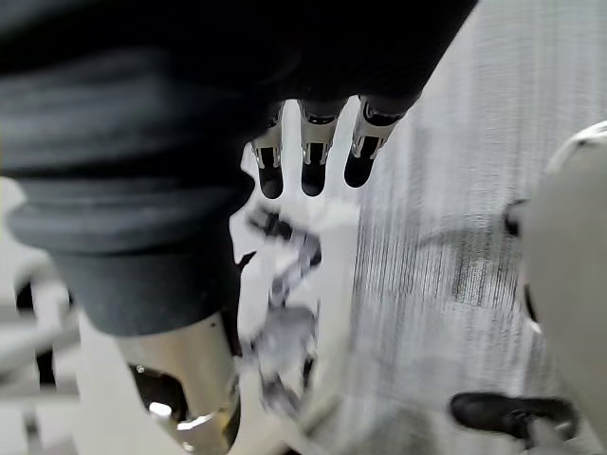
* **lens-to-spot at pixel (469, 67) distance:** 51 cm
* **depth at the spot at pixel (396, 209):** 58 cm
* **the spot at pixel (56, 391) → the spot at pixel (315, 116) length:** 27 cm
* **camera depth of the spot at pixel (402, 252):** 58 cm
* **depth diff the spot at pixel (375, 253) - the spot at pixel (56, 391):** 39 cm
* **estimated depth of the spot at pixel (358, 348):** 63 cm
